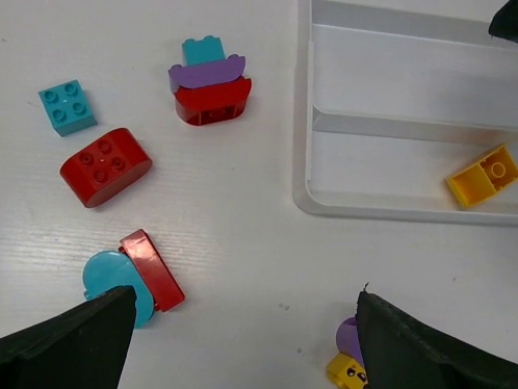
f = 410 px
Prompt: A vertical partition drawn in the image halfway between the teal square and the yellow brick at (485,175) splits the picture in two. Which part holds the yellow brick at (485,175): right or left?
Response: Right.

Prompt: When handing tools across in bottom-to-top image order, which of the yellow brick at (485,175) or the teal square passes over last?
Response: The teal square.

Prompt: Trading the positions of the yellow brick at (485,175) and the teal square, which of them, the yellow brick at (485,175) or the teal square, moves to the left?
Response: The yellow brick.

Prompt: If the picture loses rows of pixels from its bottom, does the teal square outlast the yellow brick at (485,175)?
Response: Yes.

